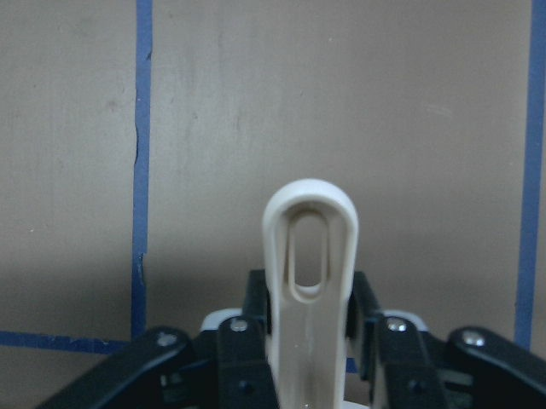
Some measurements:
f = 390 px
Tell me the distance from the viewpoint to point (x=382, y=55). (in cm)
24.6 cm
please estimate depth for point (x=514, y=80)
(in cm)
23.8 cm
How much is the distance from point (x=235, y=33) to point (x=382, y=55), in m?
0.096 m
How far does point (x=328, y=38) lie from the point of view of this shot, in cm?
25.0 cm
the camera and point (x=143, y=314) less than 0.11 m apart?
no
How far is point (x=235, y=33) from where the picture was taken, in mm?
256 mm
